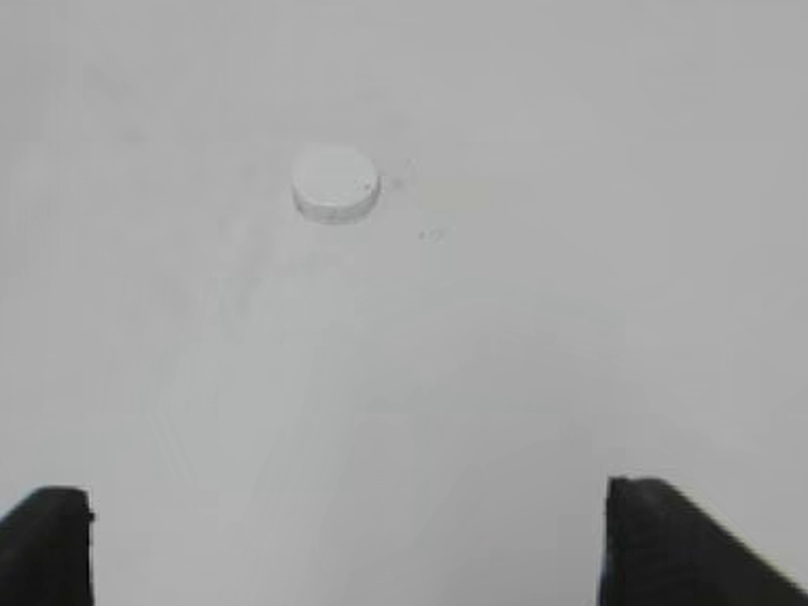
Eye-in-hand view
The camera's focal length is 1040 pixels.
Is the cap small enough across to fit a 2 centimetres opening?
nope
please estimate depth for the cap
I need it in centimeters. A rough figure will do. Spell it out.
forty-five centimetres
